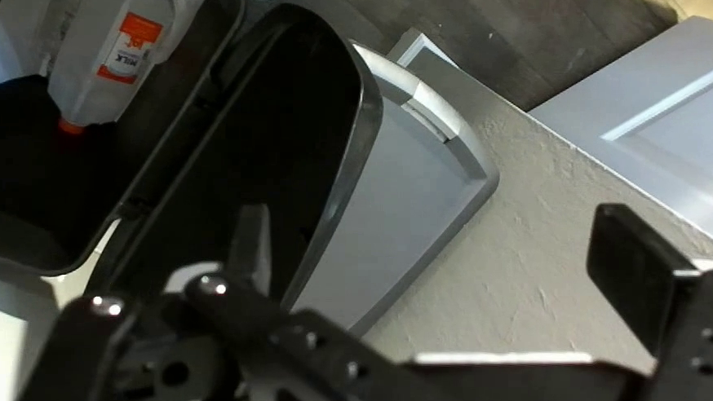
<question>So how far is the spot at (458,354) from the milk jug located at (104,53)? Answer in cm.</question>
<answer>About 60.7 centimetres.</answer>
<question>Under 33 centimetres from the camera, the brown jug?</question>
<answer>Brown jug not visible.</answer>
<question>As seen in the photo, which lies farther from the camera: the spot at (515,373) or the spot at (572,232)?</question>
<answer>The spot at (572,232).</answer>
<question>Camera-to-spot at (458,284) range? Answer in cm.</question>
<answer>About 69.7 centimetres.</answer>
